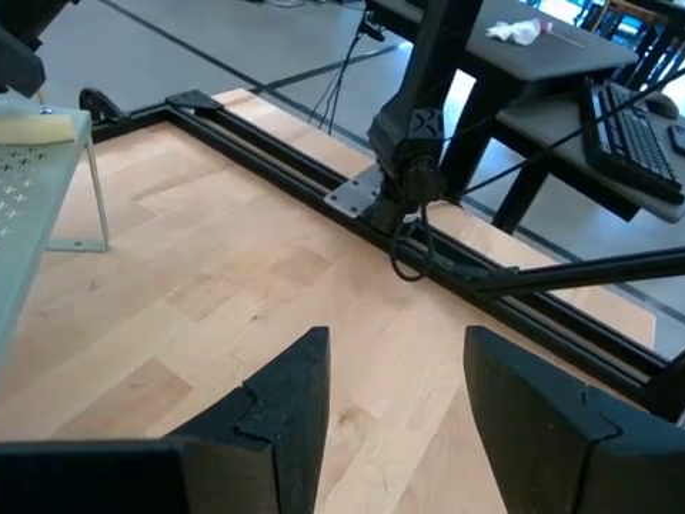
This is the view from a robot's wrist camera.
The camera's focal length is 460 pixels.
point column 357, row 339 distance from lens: 0.468 m
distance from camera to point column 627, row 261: 0.430 m
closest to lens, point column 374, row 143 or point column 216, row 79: point column 374, row 143
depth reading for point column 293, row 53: 3.410 m
